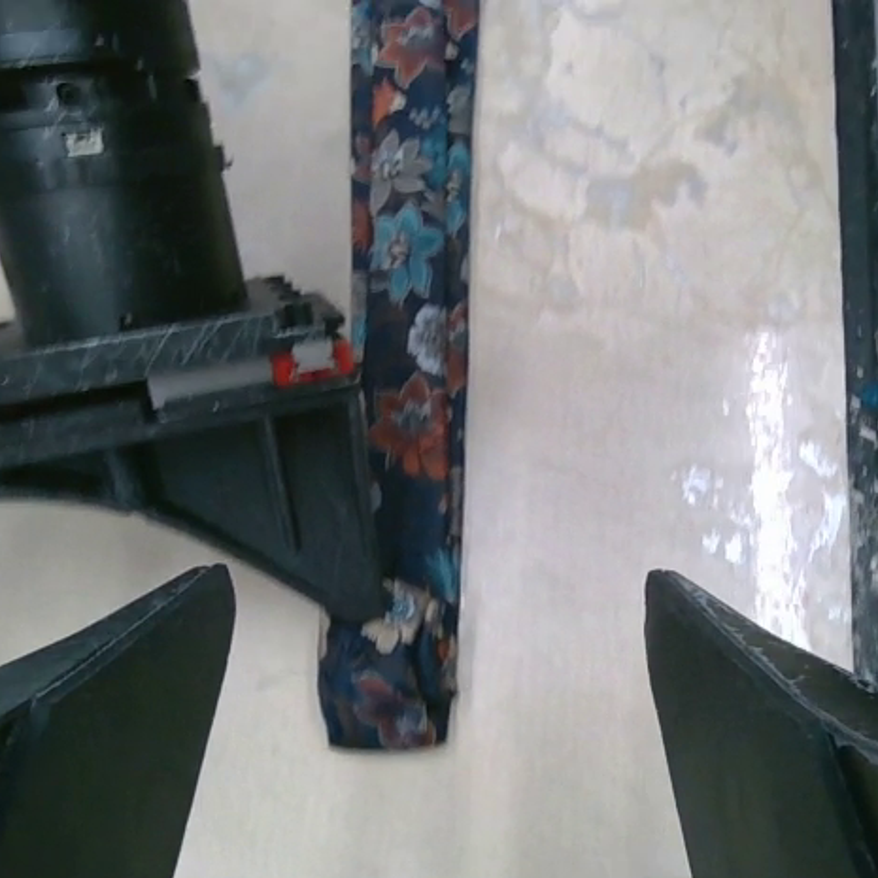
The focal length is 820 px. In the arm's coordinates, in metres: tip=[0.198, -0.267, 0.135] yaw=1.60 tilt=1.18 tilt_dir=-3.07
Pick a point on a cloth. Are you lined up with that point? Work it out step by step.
Cloth: at (386, 678)
Spot straight below the gripper: (487, 660)
Gap right in the image ~ -0.028 m
Gap up in the image ~ -0.007 m
Image right, in the arm's axes = (cos(yaw), sin(yaw)) = (cos(1.60), sin(1.60)) = (-0.029, 1.000)
Image up, in the arm's axes = (-sin(yaw), cos(yaw)) = (-1.000, -0.029)
Move = gap right * image right + gap up * image up = -0.028 * (-0.029, 1.000) + (-0.007) * (-1.000, -0.029) = (0.008, -0.028) m
Goal = tip + move = (0.198, -0.267) + (0.008, -0.028) = (0.206, -0.295) m
Length of the move = sqrt(0.008**2 + (-0.028)**2) = 0.029 m
Lined up (within 0.02 m)? 0.029 >= 0.02, so no
